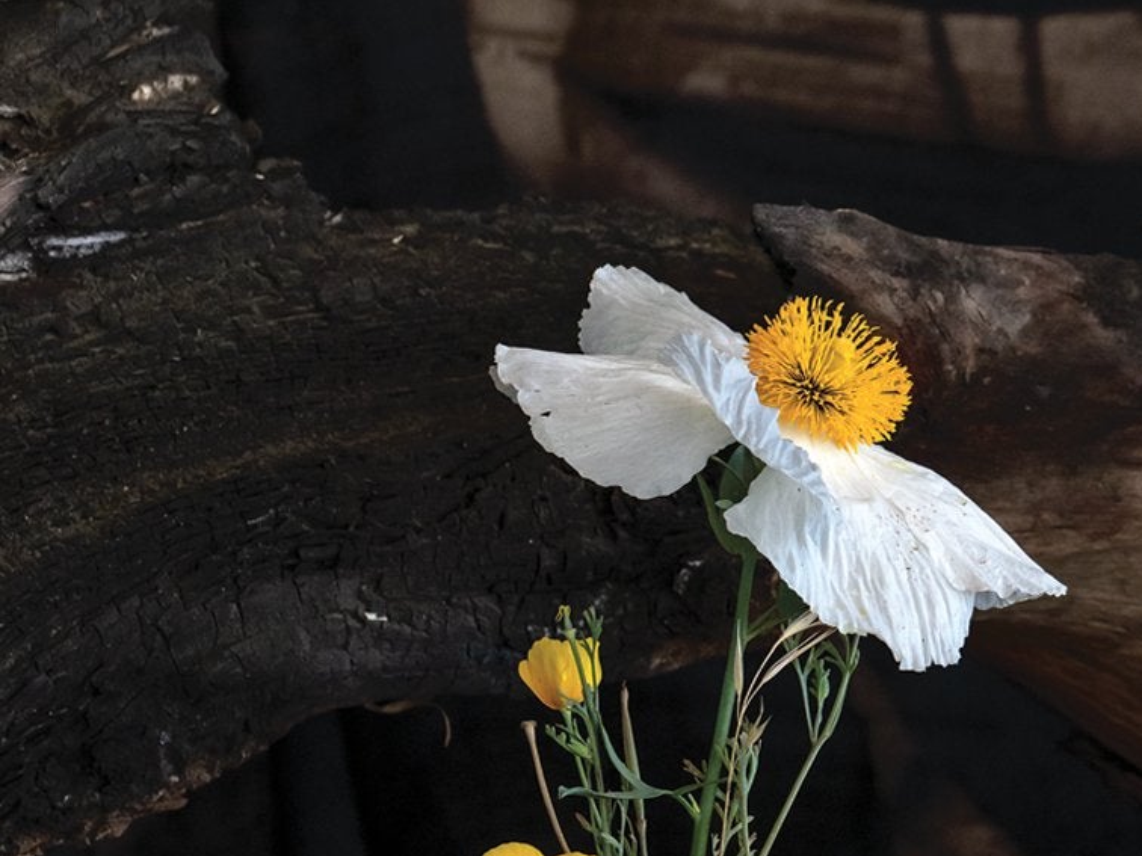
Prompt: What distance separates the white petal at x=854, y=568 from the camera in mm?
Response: Its depth is about 798 mm.

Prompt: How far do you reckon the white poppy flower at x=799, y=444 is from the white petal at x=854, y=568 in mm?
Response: Close to 29 mm.

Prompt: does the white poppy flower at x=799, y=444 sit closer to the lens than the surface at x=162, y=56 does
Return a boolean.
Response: True

